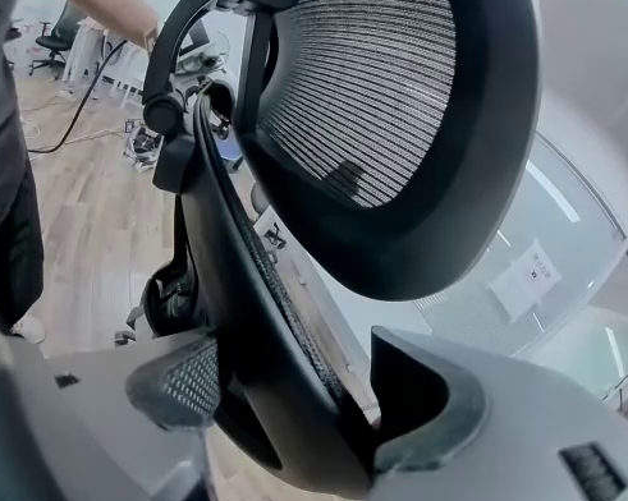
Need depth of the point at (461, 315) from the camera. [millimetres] 1149
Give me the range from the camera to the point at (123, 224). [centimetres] 82.2
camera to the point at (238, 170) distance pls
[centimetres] 213.6
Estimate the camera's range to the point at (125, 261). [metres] 0.748
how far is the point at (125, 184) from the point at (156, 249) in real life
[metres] 0.589
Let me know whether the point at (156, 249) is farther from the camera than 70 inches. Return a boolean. False
